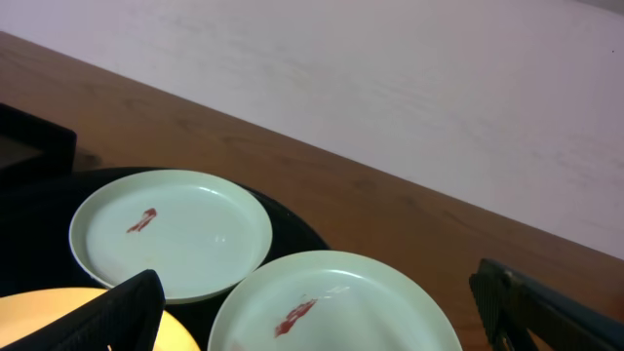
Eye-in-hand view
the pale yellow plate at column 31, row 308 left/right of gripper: Left
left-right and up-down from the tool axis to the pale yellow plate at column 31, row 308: 18.5 cm left and 9.7 cm down
